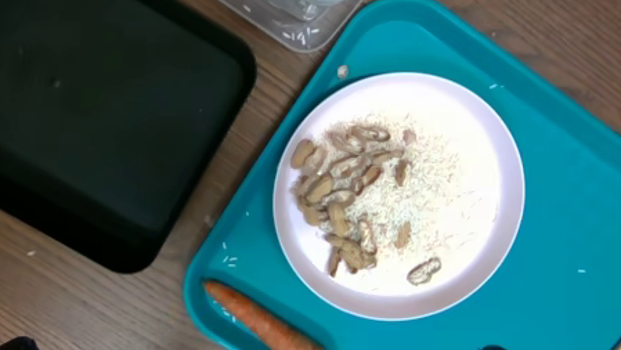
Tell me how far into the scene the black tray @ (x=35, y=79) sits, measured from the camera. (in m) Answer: 0.321 meters
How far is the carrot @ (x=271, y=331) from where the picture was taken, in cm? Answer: 34.2 centimeters
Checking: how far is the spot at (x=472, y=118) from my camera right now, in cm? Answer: 35.3 centimeters
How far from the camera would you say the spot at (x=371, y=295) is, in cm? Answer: 36.2 centimeters
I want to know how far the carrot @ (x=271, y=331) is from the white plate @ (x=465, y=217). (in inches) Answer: 6.9 inches
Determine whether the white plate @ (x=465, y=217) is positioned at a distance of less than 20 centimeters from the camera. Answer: no
